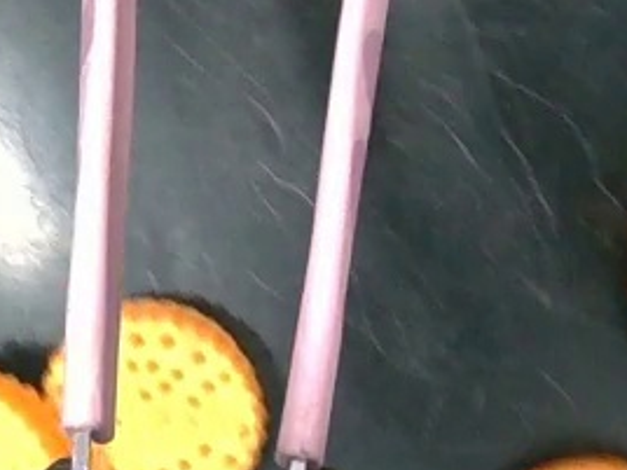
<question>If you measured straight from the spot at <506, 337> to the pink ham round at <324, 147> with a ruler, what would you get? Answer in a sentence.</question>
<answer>I'd need a view that shows the pink ham round, and this one doesn't.</answer>
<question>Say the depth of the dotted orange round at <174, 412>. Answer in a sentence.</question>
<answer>That's 207 millimetres.</answer>
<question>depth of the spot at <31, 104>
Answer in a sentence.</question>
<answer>It's 210 millimetres away.</answer>
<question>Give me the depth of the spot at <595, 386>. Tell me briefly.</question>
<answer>213 millimetres or so.</answer>
